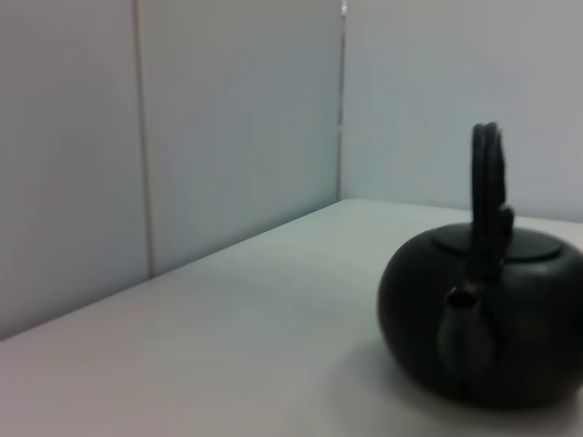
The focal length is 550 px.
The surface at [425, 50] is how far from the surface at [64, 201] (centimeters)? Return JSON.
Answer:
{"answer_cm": 54.0}
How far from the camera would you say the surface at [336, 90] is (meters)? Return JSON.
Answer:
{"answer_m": 0.827}
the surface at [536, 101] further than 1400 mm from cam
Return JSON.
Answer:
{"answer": false}
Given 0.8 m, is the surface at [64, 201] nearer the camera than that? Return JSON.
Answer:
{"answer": true}
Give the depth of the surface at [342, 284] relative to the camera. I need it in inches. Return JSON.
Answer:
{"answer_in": 20.3}
